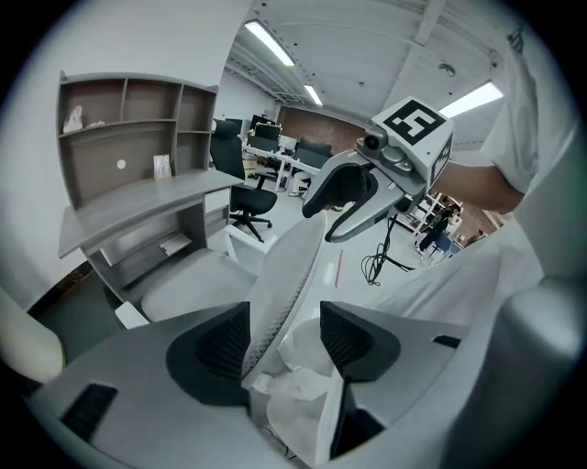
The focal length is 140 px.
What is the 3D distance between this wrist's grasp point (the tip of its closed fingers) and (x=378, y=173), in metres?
0.15

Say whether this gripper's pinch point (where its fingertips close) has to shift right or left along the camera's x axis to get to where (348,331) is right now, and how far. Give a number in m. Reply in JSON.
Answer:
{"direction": "right", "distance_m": 0.022}

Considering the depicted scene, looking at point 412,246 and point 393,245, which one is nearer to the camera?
point 393,245

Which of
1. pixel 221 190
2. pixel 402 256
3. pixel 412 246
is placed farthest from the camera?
pixel 412 246

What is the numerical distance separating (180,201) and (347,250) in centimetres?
190.9

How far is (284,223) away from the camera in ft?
6.64

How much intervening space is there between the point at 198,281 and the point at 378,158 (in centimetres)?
71.5

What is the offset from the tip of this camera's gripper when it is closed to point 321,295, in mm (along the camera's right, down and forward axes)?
(255, 506, 1067)

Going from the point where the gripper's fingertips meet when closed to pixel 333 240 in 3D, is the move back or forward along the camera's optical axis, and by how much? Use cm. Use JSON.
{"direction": "forward", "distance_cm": 2.7}

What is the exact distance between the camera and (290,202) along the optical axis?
272.6 centimetres

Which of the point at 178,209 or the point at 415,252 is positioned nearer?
the point at 178,209

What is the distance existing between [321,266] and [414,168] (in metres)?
1.46

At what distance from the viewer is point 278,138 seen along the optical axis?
253.6 centimetres

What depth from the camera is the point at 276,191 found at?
119.43 inches

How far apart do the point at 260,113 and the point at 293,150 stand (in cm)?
304.4

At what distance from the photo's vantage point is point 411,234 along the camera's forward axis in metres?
3.90

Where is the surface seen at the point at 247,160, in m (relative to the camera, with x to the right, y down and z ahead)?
(-1.105, -1.793, 3.056)

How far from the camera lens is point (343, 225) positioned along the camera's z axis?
13.4 cm

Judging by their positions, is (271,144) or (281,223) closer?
(281,223)

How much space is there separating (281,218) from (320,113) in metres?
5.08

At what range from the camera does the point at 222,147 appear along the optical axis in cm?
110.8

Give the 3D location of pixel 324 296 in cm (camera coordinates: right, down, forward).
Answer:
(28.8, 56.9, 117.6)

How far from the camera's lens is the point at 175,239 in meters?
0.84

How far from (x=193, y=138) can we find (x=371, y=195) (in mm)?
1188

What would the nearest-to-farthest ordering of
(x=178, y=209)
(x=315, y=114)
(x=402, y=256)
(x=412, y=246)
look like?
(x=178, y=209) < (x=402, y=256) < (x=412, y=246) < (x=315, y=114)

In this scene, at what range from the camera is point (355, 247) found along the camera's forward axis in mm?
1984

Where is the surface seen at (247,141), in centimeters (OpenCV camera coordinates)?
(-103.6, -212.4, 273.6)
